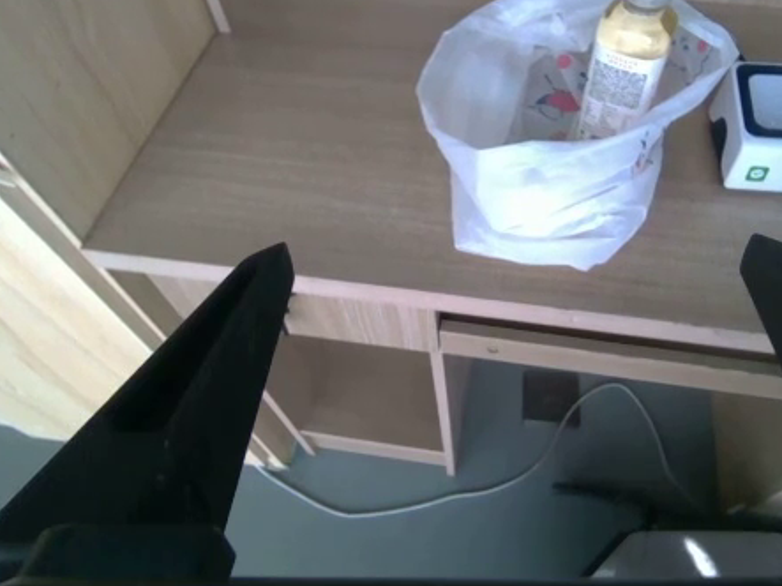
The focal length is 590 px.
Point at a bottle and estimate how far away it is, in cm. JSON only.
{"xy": [631, 41], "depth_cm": 46.8}
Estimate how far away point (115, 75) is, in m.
0.539
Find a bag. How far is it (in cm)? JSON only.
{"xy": [553, 196], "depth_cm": 44.7}
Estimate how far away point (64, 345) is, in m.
0.683
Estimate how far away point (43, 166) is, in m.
0.472
